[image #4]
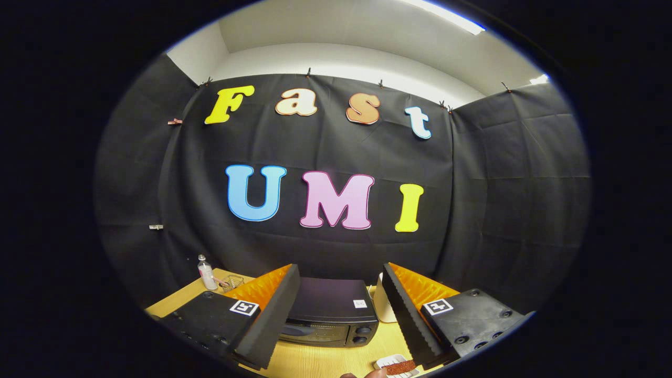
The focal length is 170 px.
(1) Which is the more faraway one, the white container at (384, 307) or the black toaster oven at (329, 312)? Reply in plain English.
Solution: The white container, by depth.
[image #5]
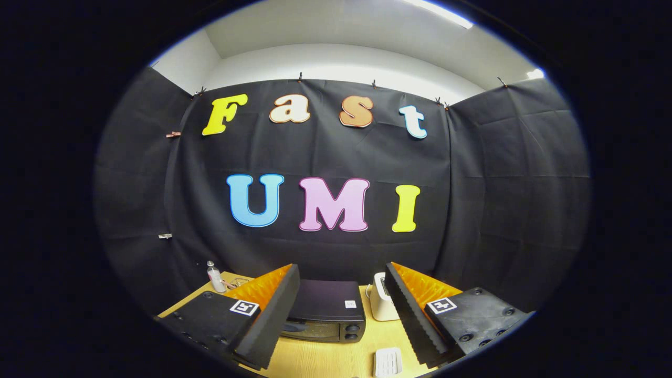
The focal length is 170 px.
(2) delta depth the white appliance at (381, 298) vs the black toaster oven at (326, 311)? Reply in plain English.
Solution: The white appliance at (381, 298) is 13.0 cm farther back.
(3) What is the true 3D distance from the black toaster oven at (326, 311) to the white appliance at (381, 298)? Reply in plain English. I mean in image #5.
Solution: Approximately 22.6 cm.
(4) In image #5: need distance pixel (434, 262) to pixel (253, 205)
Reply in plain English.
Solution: Somewhere around 123.6 cm.
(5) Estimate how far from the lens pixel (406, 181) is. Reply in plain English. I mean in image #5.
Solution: The depth is 98.5 cm.
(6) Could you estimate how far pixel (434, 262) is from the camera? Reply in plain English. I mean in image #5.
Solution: The depth is 99.6 cm.
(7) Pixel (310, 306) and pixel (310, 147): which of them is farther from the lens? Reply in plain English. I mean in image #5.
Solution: That would be pixel (310, 147).
